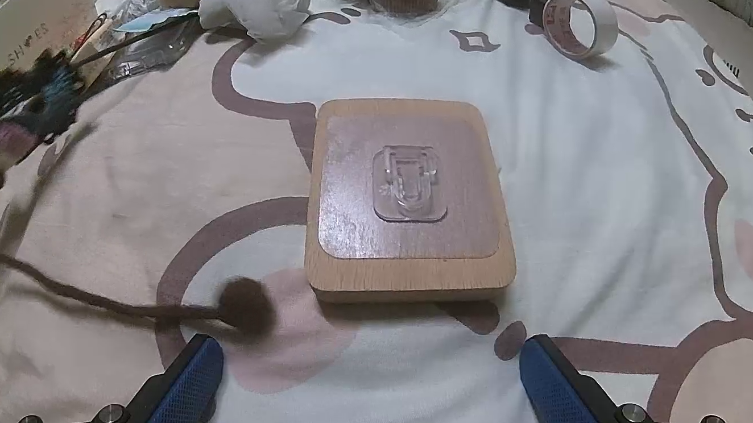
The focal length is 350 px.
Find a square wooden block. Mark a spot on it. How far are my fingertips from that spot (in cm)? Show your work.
Where the fingertips would meet: at (375, 334), depth: about 12.9 cm
Square wooden block: at (406, 209), depth: about 10.5 cm
Ahead = object depth - fingertip depth = 10.5 - 12.9 = -2.4 cm
Right of the fingertips: about 0.9 cm
Down from the fingertips: about -4.5 cm
Distance = sqrt(ahead^2 + right^2 + down^2) = sqrt((-2.4)^2 + 0.9^2 + (-4.5)^2) = 5.2 cm
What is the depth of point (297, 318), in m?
0.102
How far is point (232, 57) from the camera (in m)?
0.175
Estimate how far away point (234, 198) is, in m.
0.124
